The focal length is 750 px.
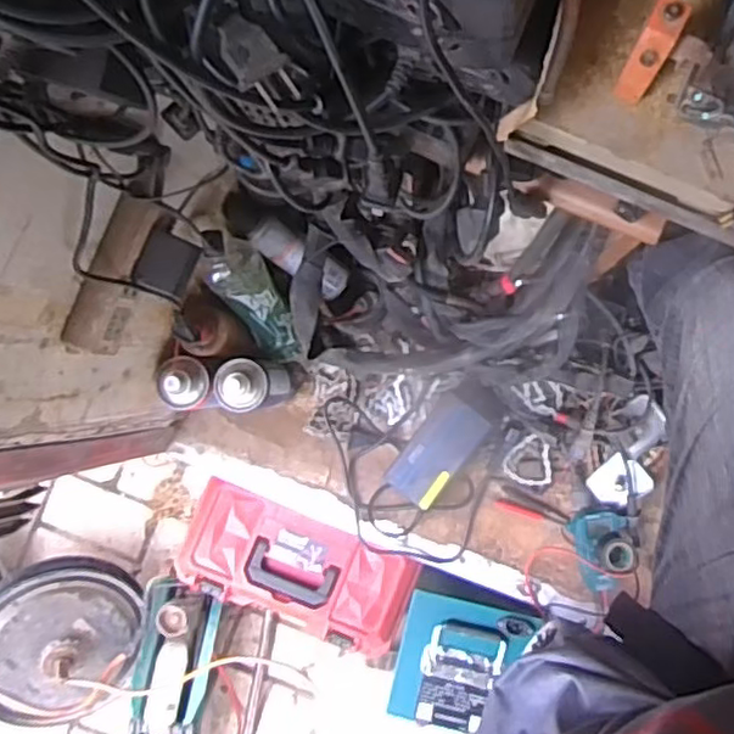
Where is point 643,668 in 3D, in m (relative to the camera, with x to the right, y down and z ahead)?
(0.197, 0.214, 0.513)

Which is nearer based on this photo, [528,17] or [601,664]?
[528,17]

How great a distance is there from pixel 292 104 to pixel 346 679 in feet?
3.912

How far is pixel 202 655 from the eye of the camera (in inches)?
51.89

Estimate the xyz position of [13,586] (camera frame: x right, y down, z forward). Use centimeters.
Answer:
(-55.0, 34.9, 132.4)

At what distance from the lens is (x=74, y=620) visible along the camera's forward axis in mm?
1313

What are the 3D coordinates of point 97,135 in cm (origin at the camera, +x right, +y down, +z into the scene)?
(-17.6, -15.7, 53.4)

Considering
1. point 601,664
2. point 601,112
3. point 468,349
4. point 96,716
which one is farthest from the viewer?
point 96,716

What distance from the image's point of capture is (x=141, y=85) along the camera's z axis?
1.553 ft

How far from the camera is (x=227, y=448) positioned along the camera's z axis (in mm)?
1095

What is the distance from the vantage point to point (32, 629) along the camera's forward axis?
4.264 feet

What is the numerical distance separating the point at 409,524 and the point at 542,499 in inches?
7.30

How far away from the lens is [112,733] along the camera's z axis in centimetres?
141.7

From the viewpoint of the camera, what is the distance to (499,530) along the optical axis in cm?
102.6

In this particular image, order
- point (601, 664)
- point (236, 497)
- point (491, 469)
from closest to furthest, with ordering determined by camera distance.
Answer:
point (601, 664), point (491, 469), point (236, 497)

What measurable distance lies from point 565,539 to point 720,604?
0.547 meters

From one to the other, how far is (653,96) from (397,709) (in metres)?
0.864

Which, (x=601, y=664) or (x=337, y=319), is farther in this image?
(x=337, y=319)

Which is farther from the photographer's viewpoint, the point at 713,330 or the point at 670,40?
the point at 713,330

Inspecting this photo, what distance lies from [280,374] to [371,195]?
0.639 m

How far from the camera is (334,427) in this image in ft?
3.468

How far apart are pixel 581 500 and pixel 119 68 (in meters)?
0.784

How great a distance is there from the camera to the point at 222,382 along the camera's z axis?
3.023ft
